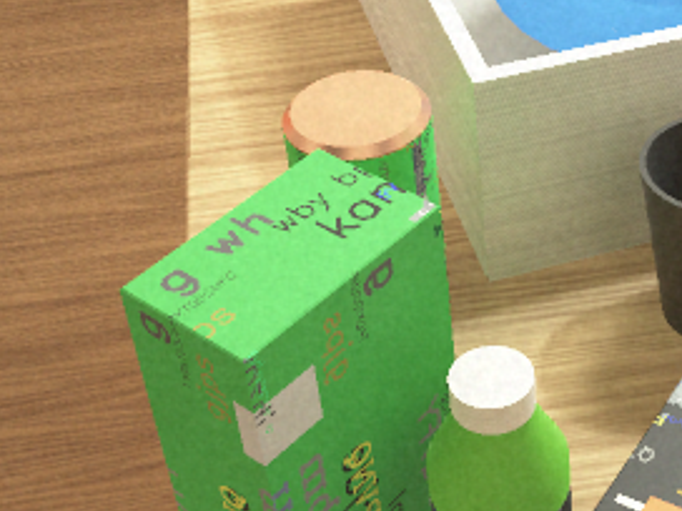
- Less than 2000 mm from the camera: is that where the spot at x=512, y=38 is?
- yes
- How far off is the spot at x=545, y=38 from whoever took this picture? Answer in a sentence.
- The distance from the camera to the spot at x=545, y=38 is 821 mm.
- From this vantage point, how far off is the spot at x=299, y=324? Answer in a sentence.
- Looking through the camera, the spot at x=299, y=324 is about 520 mm away.
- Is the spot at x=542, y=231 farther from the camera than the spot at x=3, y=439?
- no
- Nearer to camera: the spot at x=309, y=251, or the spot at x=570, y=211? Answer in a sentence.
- Of the spot at x=309, y=251 and the spot at x=570, y=211, nearest the camera position is the spot at x=309, y=251.
